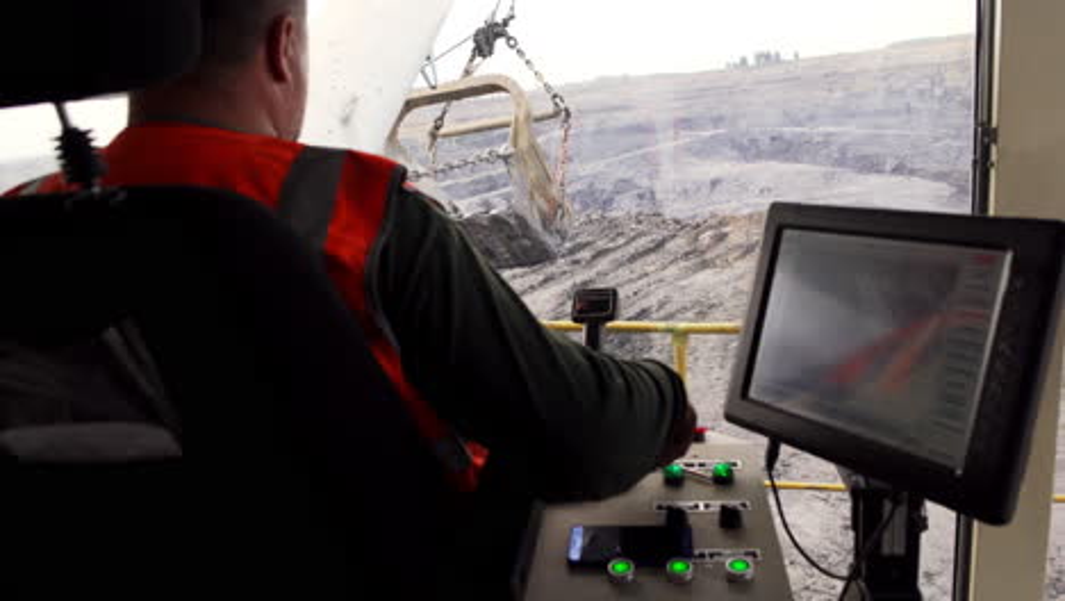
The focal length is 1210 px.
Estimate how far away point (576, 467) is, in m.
1.918
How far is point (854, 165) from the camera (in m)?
3.745
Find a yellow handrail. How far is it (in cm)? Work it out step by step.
Position in the image: (658, 328)
Endpoints: (545, 324), (738, 333)
Apparent span = √((738 - 545)² + (333 - 324)²) = 193 px
Real span ≈ 50.0 cm
Distance = focal length × real span / apparent span = 1210 × 50.0 / 193 = 313.5 cm
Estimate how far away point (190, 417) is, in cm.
150.6
